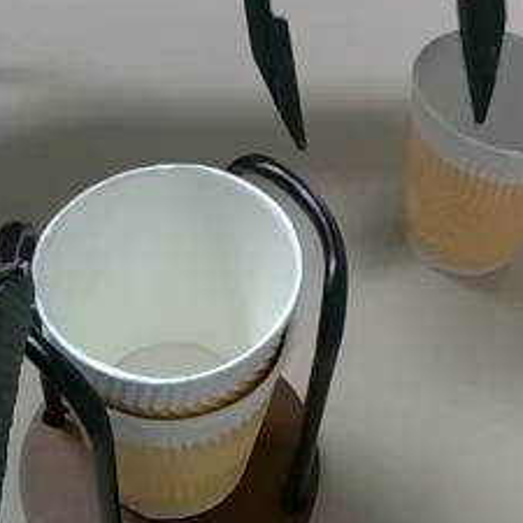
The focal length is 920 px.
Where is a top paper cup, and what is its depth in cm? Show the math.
Position in the image: (170, 266)
Edges: (167, 166), (167, 417)
Span in pixels = 417 - 166 = 251 px
True span ≈ 7.1 cm
Distance from the camera = focal length × true span / span in pixels = 920 × 7.1 / 251 = 26.0 cm
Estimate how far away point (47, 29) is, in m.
0.475
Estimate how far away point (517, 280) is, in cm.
39.3
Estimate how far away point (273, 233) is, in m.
0.258
